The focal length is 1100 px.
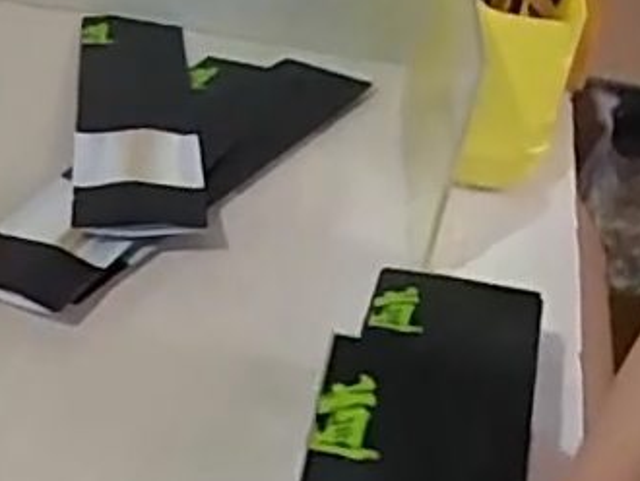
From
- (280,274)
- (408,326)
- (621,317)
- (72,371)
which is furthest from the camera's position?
(621,317)

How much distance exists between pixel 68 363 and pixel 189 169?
0.595 ft

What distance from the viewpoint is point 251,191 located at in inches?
25.37

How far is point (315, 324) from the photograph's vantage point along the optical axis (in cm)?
57.5

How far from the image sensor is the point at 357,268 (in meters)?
0.60

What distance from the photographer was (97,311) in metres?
0.57

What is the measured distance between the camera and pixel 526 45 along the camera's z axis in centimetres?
58.7

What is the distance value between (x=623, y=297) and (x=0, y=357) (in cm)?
75.3

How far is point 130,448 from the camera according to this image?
51.3 cm

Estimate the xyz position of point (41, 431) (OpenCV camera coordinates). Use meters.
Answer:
(-0.130, 0.089, 0.512)

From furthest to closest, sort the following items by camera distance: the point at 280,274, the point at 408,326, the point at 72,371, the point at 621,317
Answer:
the point at 621,317, the point at 280,274, the point at 72,371, the point at 408,326

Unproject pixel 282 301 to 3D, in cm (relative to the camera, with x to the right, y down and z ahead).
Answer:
(-2.0, 3.2, 58.3)

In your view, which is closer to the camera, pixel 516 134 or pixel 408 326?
pixel 408 326

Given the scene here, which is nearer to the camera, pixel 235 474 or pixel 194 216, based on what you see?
pixel 235 474

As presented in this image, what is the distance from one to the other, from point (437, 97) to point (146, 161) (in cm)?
18.6

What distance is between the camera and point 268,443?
52.2 centimetres

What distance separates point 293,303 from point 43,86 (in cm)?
27.0

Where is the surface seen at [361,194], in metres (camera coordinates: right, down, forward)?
(0.024, -0.026, 0.637)

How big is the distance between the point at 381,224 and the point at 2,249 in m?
0.21

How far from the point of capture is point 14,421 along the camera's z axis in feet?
1.68

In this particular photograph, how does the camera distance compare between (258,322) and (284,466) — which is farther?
(258,322)

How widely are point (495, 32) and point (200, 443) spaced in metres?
0.26

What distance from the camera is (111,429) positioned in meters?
0.52
